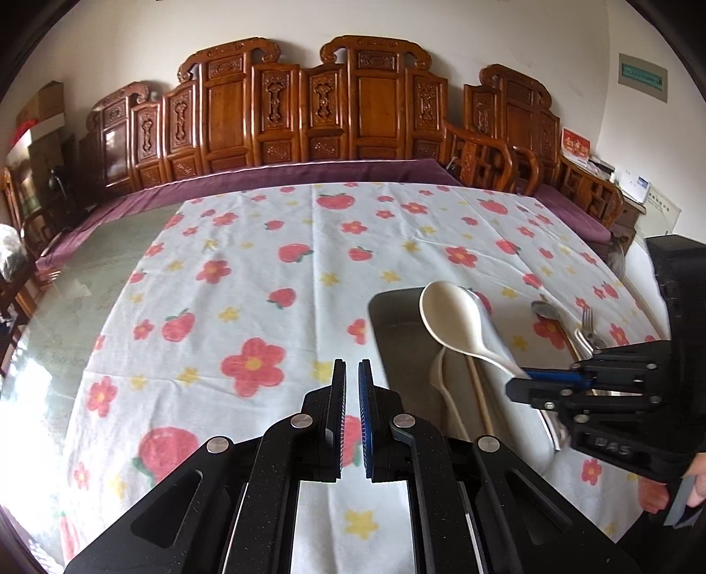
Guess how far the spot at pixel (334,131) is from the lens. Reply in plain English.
The spot at pixel (334,131) has a depth from the camera of 41.6 inches.
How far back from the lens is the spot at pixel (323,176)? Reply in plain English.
The spot at pixel (323,176) has a depth from the camera of 37.3 inches.
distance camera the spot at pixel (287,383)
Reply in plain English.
The camera depth at the spot at pixel (287,383) is 9.8 inches.
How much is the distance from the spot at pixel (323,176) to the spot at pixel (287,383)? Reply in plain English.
In the real scene, the spot at pixel (323,176) and the spot at pixel (287,383) are separated by 35.0 inches, point to point.
